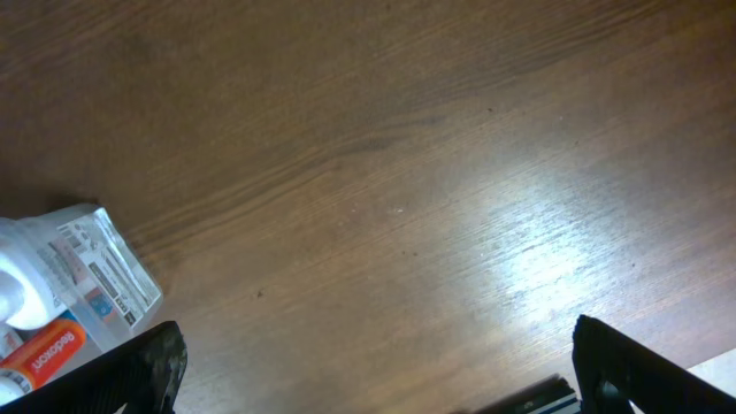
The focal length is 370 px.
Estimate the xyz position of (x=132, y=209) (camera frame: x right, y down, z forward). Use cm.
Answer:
(-20.4, 0.4, 32.6)

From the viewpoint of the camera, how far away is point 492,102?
12.75 inches

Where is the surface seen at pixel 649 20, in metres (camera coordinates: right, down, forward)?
(0.242, -0.158, 0.315)

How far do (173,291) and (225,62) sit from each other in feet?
0.70

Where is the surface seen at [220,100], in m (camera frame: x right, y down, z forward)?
(-0.120, -0.087, 0.308)

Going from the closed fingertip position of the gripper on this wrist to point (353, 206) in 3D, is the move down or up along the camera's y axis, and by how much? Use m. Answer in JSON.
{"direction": "up", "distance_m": 0.034}

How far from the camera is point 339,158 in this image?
12.88 inches

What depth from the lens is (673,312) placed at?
0.40 m

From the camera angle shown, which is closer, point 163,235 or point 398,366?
point 163,235

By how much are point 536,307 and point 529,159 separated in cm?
15.5

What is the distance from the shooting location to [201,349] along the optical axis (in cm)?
36.7

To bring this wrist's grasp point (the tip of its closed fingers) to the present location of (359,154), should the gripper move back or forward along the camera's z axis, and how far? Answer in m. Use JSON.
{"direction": "forward", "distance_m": 0.233}

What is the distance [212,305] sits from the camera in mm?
355

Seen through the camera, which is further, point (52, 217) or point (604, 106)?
point (604, 106)

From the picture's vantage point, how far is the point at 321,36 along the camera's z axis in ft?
0.99

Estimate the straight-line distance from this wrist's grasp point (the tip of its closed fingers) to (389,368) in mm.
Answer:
324

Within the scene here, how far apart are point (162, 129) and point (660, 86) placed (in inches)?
17.17

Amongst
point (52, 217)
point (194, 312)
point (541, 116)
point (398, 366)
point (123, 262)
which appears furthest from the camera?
point (398, 366)

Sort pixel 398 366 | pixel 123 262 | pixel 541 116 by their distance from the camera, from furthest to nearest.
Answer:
pixel 398 366 > pixel 541 116 > pixel 123 262

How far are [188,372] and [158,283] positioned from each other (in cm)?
10.0

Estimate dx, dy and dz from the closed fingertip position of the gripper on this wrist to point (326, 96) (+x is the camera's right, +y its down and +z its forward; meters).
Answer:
(-0.032, -0.127, 0.218)

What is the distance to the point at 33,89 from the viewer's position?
29.5cm

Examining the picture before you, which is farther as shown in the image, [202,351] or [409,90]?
[202,351]

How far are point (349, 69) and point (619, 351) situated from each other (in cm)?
28.0

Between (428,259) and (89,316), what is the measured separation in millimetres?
272

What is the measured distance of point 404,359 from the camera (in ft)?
1.27

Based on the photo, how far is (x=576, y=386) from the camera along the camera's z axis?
410 millimetres
